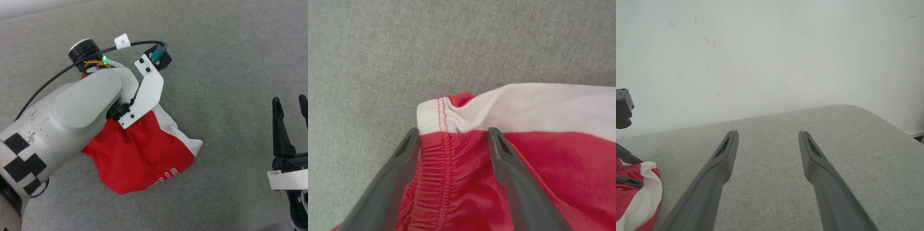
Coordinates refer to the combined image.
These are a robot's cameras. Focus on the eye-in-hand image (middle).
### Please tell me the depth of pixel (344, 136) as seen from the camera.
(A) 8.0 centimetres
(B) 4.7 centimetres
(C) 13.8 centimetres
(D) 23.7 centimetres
C

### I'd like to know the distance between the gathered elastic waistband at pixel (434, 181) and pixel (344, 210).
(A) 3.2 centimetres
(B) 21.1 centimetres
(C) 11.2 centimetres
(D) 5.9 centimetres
C

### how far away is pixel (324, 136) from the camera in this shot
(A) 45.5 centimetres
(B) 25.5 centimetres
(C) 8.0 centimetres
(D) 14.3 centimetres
D

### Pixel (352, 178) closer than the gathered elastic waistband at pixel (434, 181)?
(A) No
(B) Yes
A

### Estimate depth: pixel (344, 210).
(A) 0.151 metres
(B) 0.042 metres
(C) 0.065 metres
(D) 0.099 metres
A

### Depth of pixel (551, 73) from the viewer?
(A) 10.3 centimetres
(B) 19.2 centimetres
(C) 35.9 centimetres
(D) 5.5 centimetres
A

